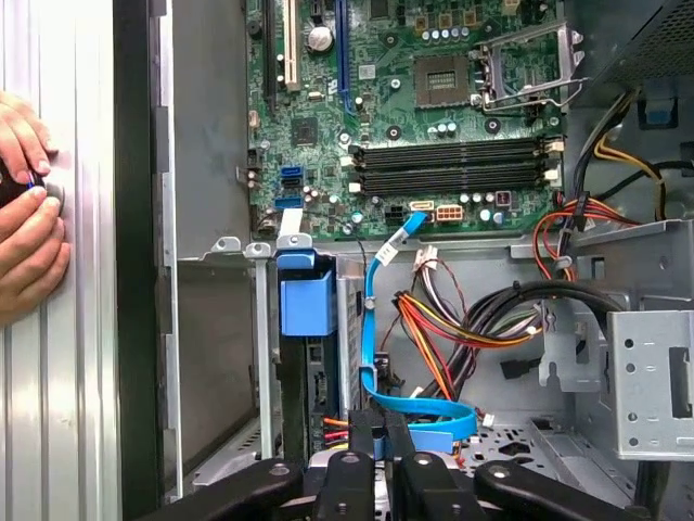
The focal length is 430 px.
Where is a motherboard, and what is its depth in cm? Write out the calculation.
Position in the image: (394, 107)
Edge pixels: (248, 119), (562, 119)
Size in the image = 562 - 248 = 314 px
Actual size: about 24.1 cm
Depth = focal length * actual size / size in the image = 430 * 24.1 / 314 = 33.0 cm
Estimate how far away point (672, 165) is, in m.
0.309
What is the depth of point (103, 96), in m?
0.394
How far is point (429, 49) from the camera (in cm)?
33.0
